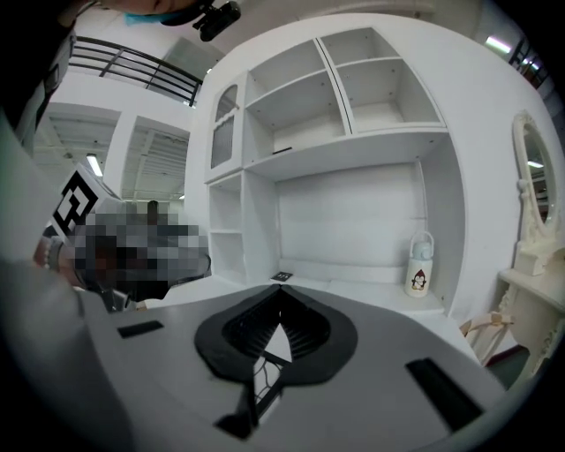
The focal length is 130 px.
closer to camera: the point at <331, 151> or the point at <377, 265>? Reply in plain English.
The closer one is the point at <331, 151>.
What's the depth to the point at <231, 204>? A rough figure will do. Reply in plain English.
Approximately 0.76 m.
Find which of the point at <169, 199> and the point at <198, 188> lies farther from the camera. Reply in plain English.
I'd go with the point at <169, 199>.
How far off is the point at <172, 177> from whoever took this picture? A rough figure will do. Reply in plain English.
3.12 m, roughly.
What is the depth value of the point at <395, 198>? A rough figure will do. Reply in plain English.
About 0.45 m from the camera.
